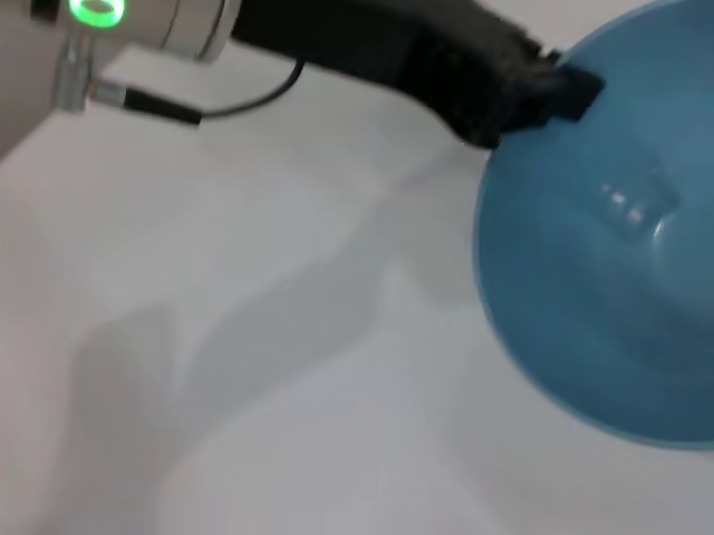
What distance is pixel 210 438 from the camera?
39.1 centimetres

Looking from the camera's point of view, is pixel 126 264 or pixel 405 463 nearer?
pixel 405 463

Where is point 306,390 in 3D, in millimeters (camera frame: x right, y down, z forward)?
(-33, 69, 380)

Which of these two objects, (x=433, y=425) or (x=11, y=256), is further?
(x=11, y=256)

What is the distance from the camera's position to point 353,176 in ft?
1.419

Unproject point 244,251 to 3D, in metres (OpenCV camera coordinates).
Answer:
(-0.078, -0.012, 0.441)

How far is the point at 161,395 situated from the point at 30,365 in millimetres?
115

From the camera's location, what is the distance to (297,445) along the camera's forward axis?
370 mm

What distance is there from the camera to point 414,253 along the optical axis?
1.270 ft

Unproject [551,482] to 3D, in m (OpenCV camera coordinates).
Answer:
(0.085, 0.097, 0.311)

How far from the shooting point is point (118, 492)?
0.399 metres

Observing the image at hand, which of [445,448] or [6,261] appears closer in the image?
[445,448]

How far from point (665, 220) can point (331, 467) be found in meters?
0.209

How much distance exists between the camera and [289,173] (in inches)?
17.95

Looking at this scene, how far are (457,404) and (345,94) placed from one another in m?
0.238

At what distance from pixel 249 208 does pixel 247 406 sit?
0.449ft

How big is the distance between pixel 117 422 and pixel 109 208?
0.173m

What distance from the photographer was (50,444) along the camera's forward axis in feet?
1.402

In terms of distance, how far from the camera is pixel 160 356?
0.430m

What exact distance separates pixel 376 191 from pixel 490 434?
166 millimetres

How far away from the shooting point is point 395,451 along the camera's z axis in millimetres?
345
